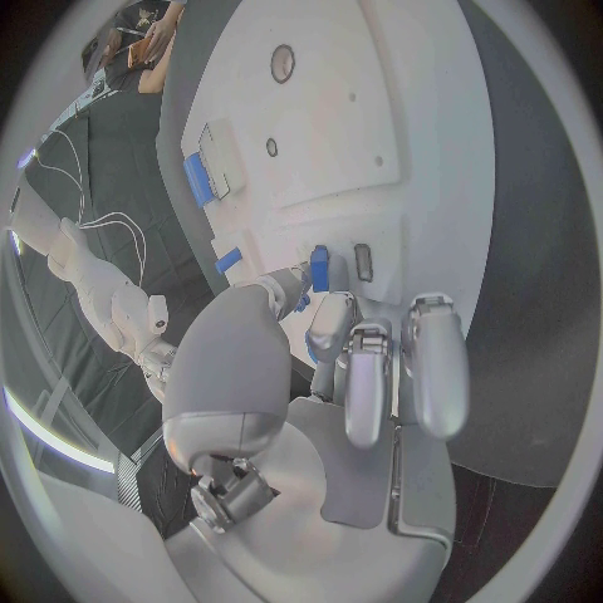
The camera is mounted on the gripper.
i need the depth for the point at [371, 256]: It's roughly 106 millimetres from the lens.
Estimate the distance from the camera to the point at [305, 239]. Roughly 140 millimetres.
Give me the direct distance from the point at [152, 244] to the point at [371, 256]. Estimated: 1129 millimetres.
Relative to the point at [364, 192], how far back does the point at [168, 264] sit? 743 millimetres more distance.
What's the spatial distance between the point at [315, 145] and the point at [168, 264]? Estimated: 1119 millimetres.
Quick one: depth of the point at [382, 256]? Roughly 100 millimetres.
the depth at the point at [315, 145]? Depth: 89 millimetres.
